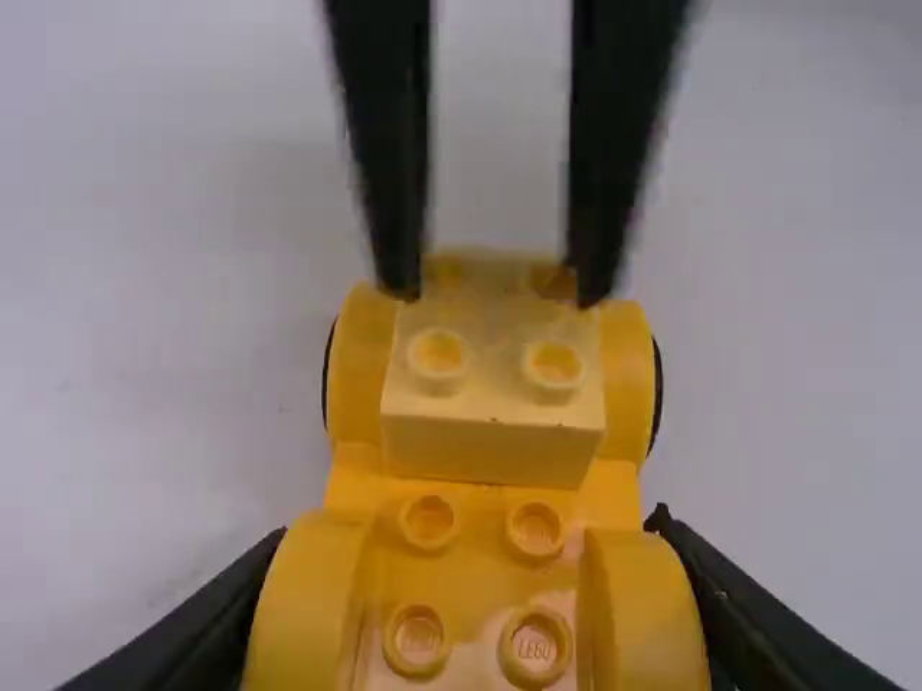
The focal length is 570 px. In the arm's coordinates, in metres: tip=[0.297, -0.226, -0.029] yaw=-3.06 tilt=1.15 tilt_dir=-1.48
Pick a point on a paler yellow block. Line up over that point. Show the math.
Paler yellow block: pixel (494, 451)
Going straight down, the gripper lands at: (476, 555)
Error right in the picture ≈ 0.003 m
Error up in the picture ≈ 0.009 m
Picture right, in the arm's axes = (cos(yaw), sin(yaw)) = (cos(-3.06), sin(-3.06)) = (-0.997, -0.082)
Picture up, in the arm's axes = (-sin(yaw), cos(yaw)) = (0.082, -0.997)
Move = error right * picture right + error up * picture up = 0.003 * (-0.997, -0.082) + 0.009 * (0.082, -0.997) = (-0.002, -0.009) m
New position = tip + move = (0.297, -0.226) + (-0.002, -0.009) = (0.295, -0.235) m
Distance to move = sqrt((-0.002)^2 + (-0.009)^2) = 0.009 m
Already lined up (within 0.02 m)? 0.009 < 0.02, so yes
